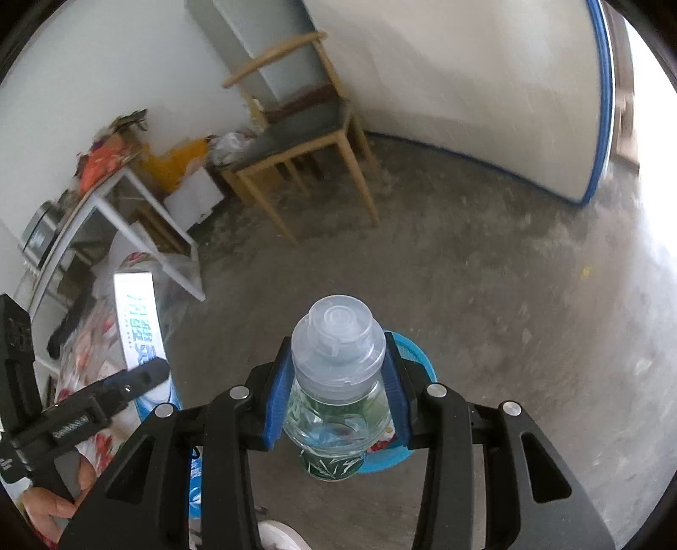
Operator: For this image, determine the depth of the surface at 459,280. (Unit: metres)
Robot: The depth is 0.659 m.
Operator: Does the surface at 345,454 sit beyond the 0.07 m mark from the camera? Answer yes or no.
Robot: yes
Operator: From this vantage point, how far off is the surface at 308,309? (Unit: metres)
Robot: Roughly 0.824 m from the viewpoint.
